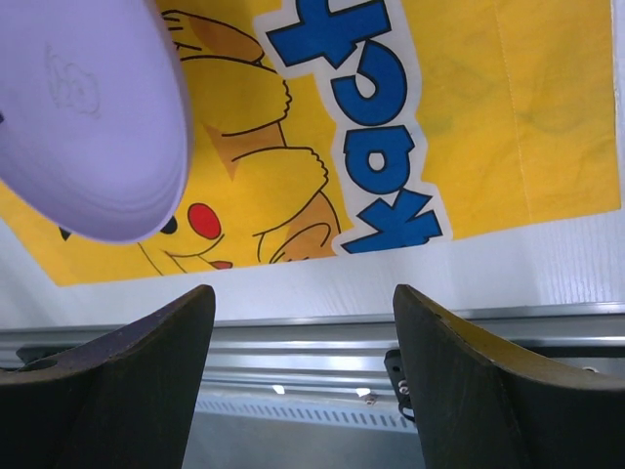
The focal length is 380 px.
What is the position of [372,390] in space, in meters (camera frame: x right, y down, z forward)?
(0.059, 0.149, 0.373)

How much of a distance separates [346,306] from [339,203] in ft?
0.331

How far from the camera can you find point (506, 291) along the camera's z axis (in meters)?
0.268

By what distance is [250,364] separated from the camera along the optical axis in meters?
0.421

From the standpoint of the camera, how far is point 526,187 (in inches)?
8.79

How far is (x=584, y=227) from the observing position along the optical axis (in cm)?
22.7

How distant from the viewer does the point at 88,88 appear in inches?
9.22

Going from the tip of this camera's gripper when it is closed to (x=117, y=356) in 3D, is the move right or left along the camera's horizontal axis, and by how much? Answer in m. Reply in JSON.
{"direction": "left", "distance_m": 0.037}

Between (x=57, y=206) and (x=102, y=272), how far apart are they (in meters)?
0.157

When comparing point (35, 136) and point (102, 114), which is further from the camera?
point (35, 136)

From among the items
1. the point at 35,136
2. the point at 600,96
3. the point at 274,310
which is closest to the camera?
the point at 600,96

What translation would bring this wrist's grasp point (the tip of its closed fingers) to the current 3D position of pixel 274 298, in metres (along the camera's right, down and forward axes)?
(-0.031, 0.035, 0.202)

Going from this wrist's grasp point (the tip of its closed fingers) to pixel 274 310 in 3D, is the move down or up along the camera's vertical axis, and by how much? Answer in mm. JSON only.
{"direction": "down", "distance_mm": 48}

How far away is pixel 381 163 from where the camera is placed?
0.245 metres

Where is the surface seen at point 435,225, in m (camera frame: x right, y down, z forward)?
(0.082, -0.008, 0.256)

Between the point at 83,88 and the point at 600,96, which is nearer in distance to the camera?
the point at 600,96

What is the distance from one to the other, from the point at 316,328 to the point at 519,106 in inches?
9.64

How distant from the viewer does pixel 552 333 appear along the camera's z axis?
0.273 metres

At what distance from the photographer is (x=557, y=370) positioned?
7.1cm

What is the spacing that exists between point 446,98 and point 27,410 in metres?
0.220

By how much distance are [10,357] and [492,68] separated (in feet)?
2.626

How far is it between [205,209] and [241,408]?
28.3cm

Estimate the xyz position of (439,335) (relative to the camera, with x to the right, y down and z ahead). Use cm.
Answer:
(3.3, 2.5, 9.8)

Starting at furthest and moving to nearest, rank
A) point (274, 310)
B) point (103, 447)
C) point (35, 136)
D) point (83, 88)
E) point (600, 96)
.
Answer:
point (274, 310)
point (35, 136)
point (83, 88)
point (600, 96)
point (103, 447)

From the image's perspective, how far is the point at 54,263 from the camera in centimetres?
44.2

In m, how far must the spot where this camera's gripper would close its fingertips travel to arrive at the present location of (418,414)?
0.059

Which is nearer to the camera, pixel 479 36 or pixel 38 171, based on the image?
pixel 479 36
